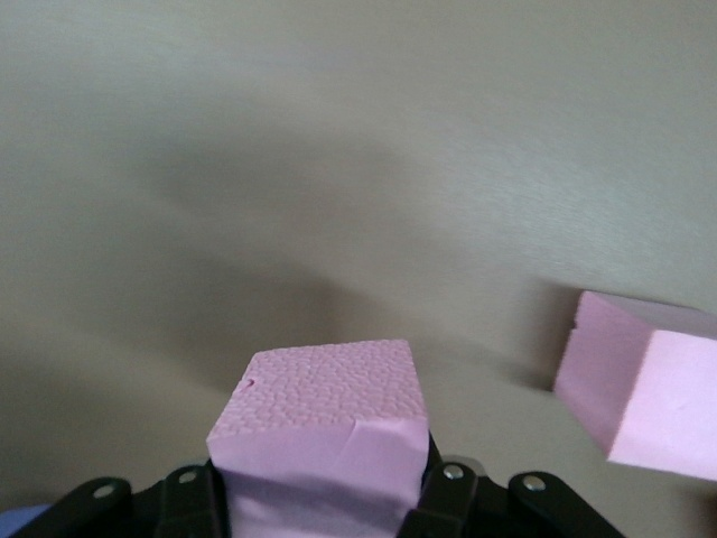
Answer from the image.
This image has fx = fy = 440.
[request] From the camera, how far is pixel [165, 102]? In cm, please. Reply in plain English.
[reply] Pixel [165, 102] is at a depth of 21.6 cm.
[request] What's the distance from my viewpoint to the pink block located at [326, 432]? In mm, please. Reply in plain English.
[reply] The range from the camera to the pink block located at [326, 432] is 113 mm.
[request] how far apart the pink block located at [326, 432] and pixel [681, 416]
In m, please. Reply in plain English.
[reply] The 3D distance between the pink block located at [326, 432] and pixel [681, 416] comes to 0.149 m.
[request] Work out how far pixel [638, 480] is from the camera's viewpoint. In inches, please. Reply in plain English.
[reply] The distance between the lens and pixel [638, 480] is 9.6 in.
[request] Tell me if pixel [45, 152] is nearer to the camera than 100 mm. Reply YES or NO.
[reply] NO
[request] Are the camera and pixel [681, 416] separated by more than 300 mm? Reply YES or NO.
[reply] NO
